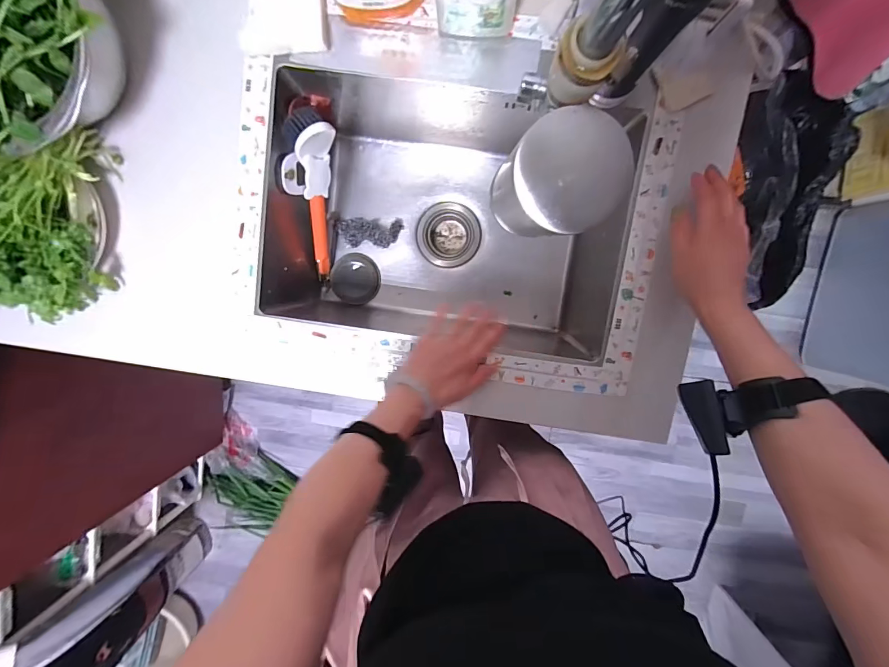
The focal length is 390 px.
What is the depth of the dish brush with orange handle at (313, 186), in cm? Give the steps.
Endpoints: (326, 119), (320, 281)
Actual size ≈ 24.1 cm
Apparent size = √((326 − 320)² + (281 − 119)²) = 162 px
Depth = focal length × actual size ÷ apparent size = 390 × 24.1 ÷ 162 = 58.0 cm
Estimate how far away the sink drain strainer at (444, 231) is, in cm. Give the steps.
Endpoints: (448, 202), (448, 268)
Actual size ≈ 12.1 cm
Apparent size = 268 − 202 = 66 px
Depth = focal length × actual size ÷ apparent size = 390 × 12.1 ÷ 66 = 71.5 cm
